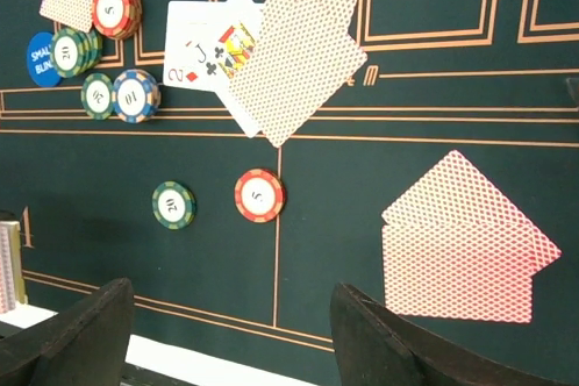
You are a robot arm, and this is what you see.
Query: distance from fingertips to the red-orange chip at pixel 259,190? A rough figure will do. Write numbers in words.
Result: one hundred ninety-nine millimetres
